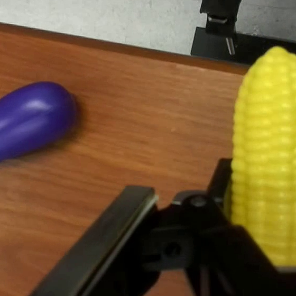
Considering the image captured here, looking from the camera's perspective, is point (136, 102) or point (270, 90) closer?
point (270, 90)

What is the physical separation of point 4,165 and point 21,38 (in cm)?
7.9

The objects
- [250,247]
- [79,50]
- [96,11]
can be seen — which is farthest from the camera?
[96,11]

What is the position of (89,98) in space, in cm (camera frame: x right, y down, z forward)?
(-3.4, -3.0, 23.7)

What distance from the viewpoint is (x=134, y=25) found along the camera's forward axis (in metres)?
1.061

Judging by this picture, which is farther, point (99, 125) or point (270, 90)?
point (99, 125)

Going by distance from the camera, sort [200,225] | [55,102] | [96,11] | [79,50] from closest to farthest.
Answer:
[200,225] → [55,102] → [79,50] → [96,11]

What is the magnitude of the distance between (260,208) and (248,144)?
0.024 meters

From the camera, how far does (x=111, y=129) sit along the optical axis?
232 mm

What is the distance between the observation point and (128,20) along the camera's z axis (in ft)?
3.504

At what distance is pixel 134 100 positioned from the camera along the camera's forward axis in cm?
22.8

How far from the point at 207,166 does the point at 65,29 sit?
1009mm

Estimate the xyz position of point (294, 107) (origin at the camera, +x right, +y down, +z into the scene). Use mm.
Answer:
(54, -15, 137)

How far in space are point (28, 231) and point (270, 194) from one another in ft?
0.533

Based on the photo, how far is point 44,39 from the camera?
24.9 centimetres

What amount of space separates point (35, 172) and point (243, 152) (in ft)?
0.473

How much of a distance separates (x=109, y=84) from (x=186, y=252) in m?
0.140

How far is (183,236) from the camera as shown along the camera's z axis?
0.111 metres

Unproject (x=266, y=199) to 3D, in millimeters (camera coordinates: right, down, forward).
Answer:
(43, 19, 138)

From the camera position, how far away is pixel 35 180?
246mm

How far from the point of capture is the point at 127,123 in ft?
0.750

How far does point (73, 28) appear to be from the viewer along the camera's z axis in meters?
1.120
